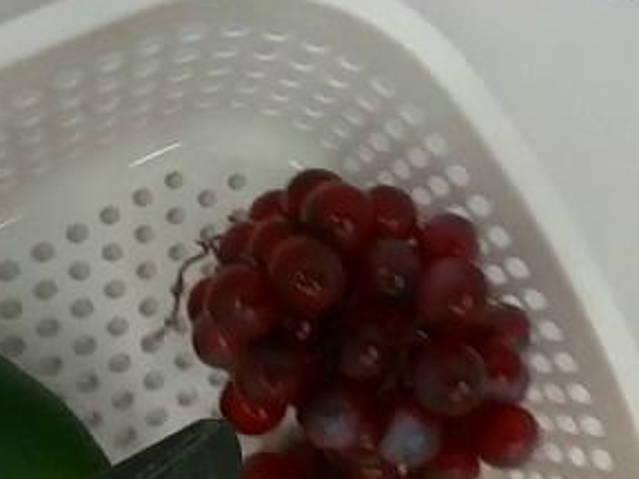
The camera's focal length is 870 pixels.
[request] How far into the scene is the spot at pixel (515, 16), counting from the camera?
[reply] Approximately 35 centimeters.
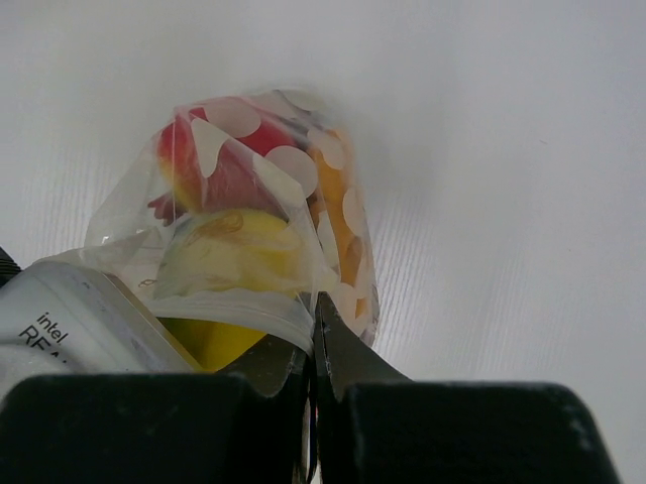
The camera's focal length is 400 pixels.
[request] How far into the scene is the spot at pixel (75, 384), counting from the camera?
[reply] Approximately 3 centimeters.
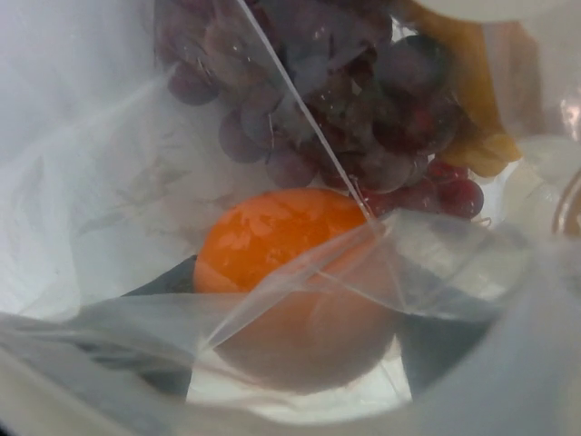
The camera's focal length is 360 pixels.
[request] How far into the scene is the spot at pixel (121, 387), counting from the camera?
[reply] Approximately 6 centimeters.
